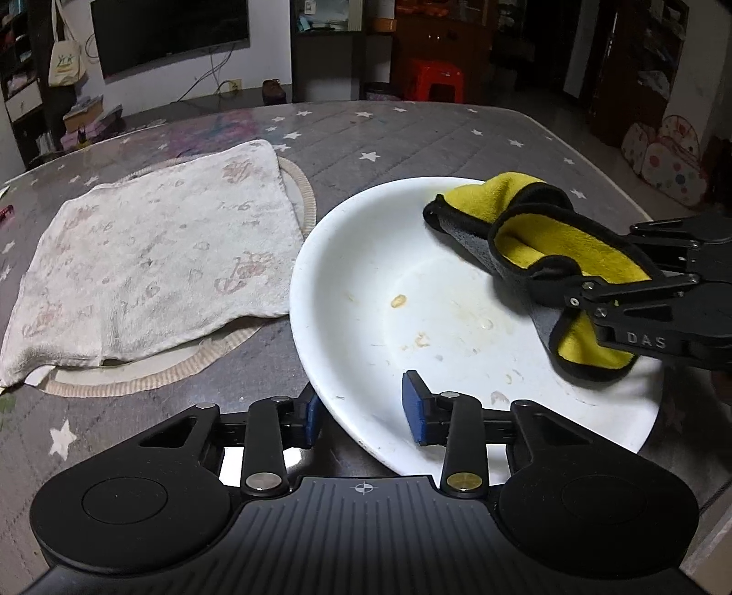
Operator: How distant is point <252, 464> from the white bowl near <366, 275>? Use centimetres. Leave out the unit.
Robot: 15.6
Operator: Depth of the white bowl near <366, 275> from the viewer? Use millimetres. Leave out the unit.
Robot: 212
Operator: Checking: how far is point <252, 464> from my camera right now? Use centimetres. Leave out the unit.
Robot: 6.8
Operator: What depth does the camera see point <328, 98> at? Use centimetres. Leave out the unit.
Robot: 191.0
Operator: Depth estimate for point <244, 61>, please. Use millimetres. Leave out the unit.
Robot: 1677
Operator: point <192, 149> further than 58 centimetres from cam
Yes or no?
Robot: no
